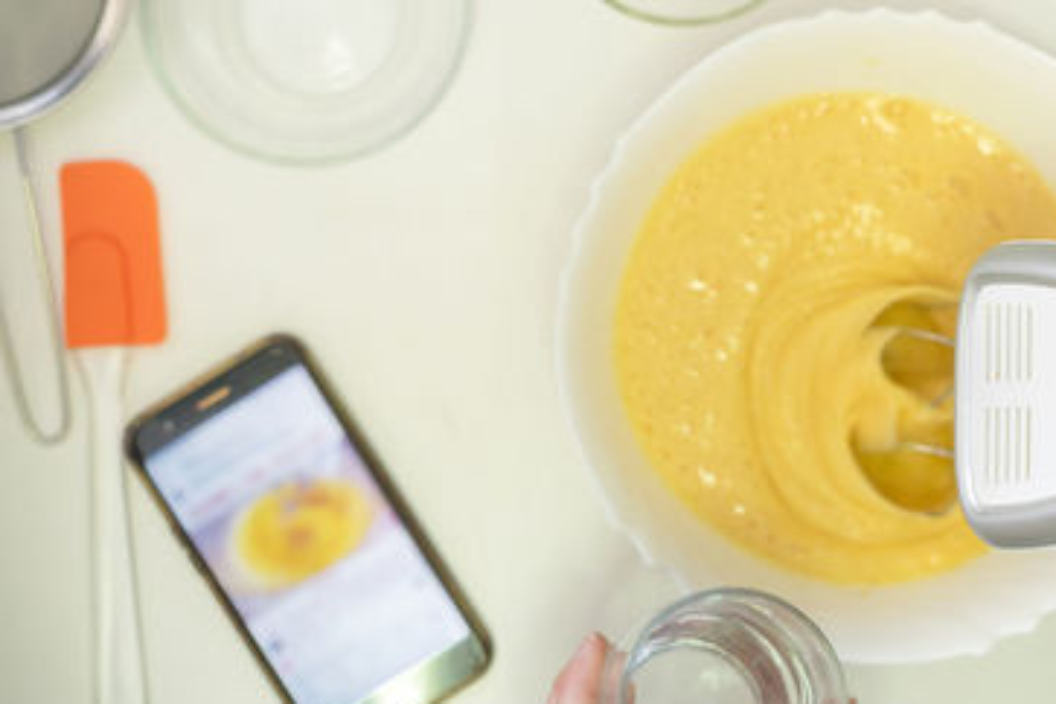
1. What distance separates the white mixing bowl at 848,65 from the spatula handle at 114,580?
It comes to 33.9 centimetres.
